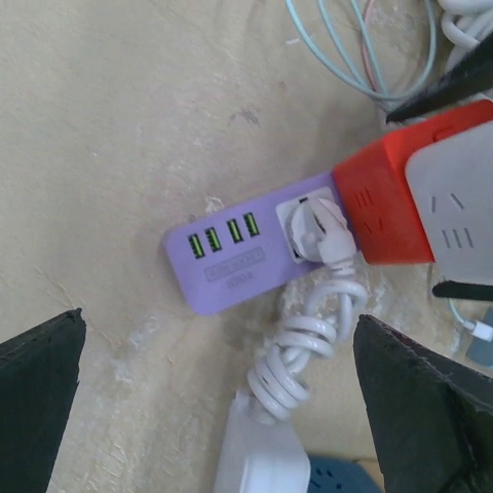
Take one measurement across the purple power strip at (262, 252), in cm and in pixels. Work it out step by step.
True span ≈ 4.8 cm
Edge pixels: (244, 202), (275, 286)
Span in pixels = √((275 - 244)² + (286 - 202)²) = 90 px
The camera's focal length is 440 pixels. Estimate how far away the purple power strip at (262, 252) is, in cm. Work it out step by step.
Distance = focal length × true span / span in pixels = 440 × 4.8 / 90 = 23.5 cm
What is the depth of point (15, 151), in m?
0.232
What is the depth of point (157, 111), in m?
0.248
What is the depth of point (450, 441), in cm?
8.4
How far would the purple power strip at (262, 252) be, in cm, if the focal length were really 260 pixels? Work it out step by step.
Distance = focal length × true span / span in pixels = 260 × 4.8 / 90 = 13.9 cm
